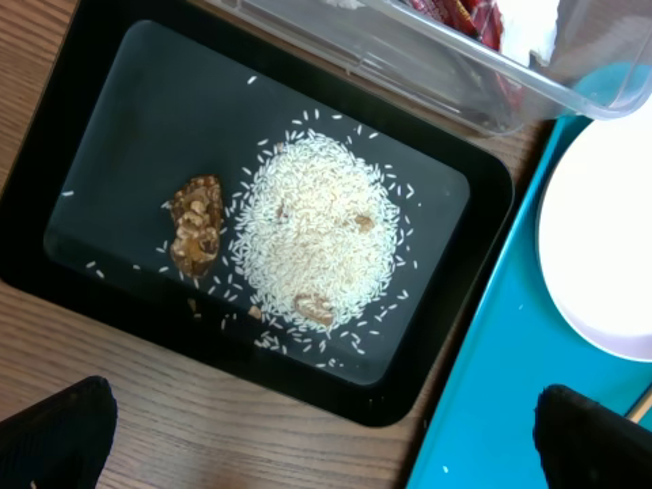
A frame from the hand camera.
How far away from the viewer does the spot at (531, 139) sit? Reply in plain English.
The distance from the camera to the spot at (531, 139) is 12.0 in.
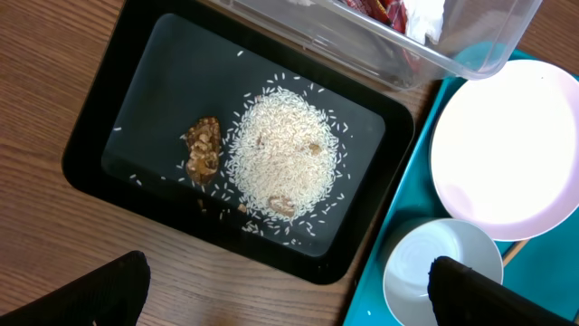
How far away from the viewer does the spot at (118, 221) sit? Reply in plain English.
The distance from the camera to the spot at (118, 221) is 11.5 in.
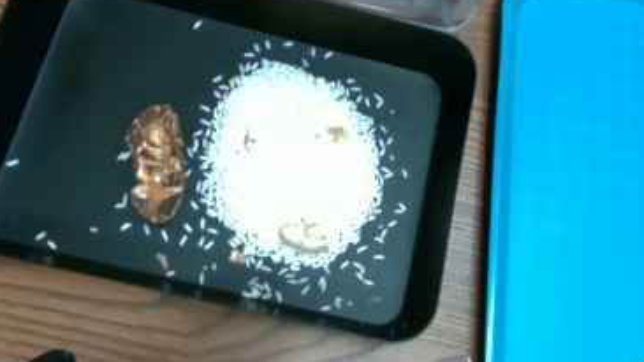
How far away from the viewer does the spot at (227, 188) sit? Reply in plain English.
The distance from the camera to the spot at (227, 188) is 13.6 in.
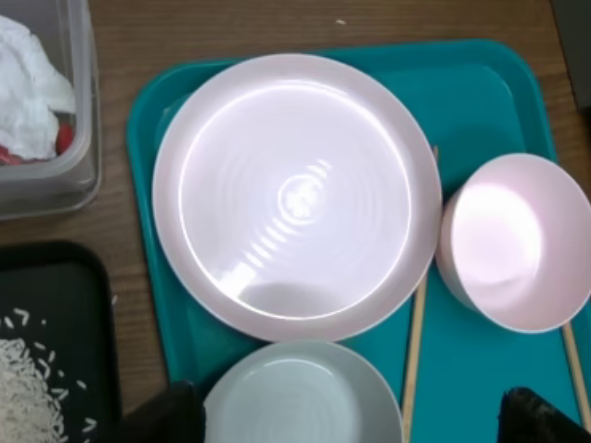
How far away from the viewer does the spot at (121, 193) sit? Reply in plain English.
The distance from the camera to the spot at (121, 193) is 12.9 in.
